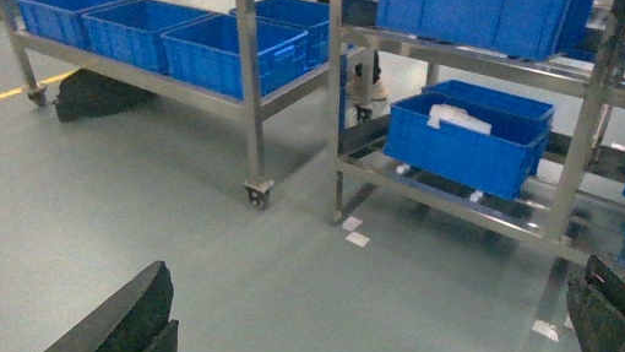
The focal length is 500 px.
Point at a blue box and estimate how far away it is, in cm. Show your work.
Position in the image: (493, 164)
Opposite edges: (390, 113), (536, 164)
Size in the image = sqrt((536 - 390)^2 + (164 - 113)^2) = 155 px
True size ≈ 43.8 cm
Distance = focal length * true size / size in the image = 500 * 43.8 / 155 = 141.3 cm
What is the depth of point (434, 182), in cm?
158.3
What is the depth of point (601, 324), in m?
0.093
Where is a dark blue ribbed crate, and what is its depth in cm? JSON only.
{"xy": [52, 11], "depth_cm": 199.0}
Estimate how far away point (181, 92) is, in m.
1.682
